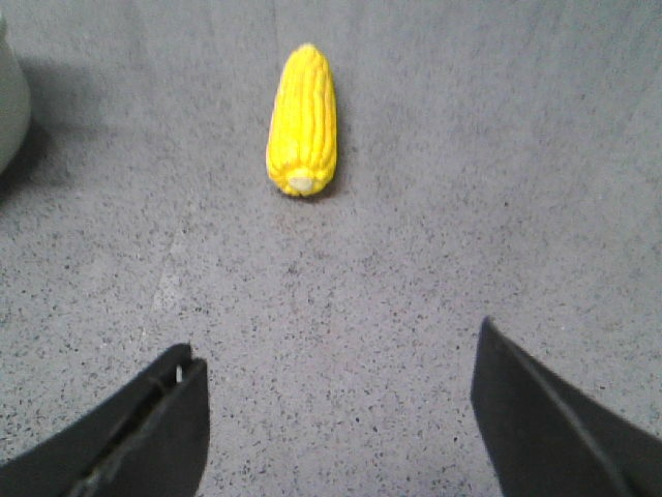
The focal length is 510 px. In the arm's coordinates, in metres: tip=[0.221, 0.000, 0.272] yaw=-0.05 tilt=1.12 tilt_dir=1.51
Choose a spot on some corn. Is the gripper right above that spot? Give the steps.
Corn: pixel (302, 149)
Where the gripper would land: below the image
Error right in the image ≈ -0.021 m
Error up in the image ≈ 0.230 m
Image right, in the arm's axes = (cos(yaw), sin(yaw)) = (cos(-0.05), sin(-0.05)) = (0.999, -0.050)
Image up, in the arm's axes = (-sin(yaw), cos(yaw)) = (0.050, 0.999)
Move = error right * image right + error up * image up = -0.021 * (0.999, -0.050) + 0.230 * (0.050, 0.999) = (-0.009, 0.231) m
Goal = tip + move = (0.221, 0.000) + (-0.009, 0.231) = (0.212, 0.231) m
Distance to move = sqrt((-0.009)^2 + 0.231^2) = 0.231 m
Lined up (within 0.02 m)? 0.231 >= 0.02, so no
